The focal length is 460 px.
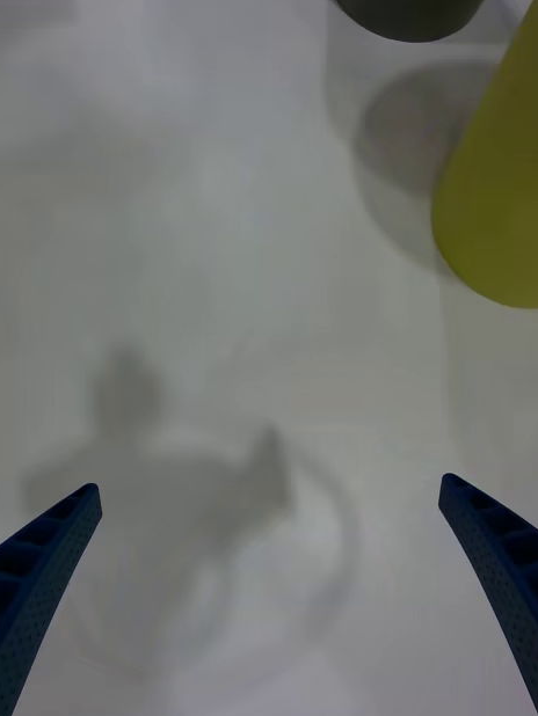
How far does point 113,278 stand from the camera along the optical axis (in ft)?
1.17

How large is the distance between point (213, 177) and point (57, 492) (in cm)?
27.6

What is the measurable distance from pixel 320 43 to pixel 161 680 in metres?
0.54

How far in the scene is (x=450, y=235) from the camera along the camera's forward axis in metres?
0.36

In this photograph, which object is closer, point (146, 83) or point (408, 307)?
point (408, 307)

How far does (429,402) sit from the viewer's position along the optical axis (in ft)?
1.17

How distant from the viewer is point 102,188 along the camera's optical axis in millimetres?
373

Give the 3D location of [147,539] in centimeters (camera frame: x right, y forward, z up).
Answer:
(-8.5, 31.6, -12.7)

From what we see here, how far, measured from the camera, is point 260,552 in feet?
1.05

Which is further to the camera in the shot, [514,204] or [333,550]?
[333,550]

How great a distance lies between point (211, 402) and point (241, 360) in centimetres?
3.9

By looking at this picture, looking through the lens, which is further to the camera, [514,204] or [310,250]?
[310,250]

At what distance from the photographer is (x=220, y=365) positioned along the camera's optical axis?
0.35 meters

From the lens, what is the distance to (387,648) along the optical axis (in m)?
0.32

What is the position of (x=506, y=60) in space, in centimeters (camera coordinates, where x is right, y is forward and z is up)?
(13.8, 26.4, 17.3)

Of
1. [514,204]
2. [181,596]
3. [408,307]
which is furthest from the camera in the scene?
[408,307]

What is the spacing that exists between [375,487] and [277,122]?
1.048 feet

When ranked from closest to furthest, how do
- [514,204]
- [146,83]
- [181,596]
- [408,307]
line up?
[514,204]
[181,596]
[408,307]
[146,83]

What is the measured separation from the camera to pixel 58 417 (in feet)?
1.08

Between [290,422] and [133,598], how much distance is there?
0.16 meters

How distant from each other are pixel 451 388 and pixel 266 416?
14.9 cm

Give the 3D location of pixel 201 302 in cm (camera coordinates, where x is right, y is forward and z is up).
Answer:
(-5.3, 35.8, 4.3)

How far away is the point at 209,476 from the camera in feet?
1.08
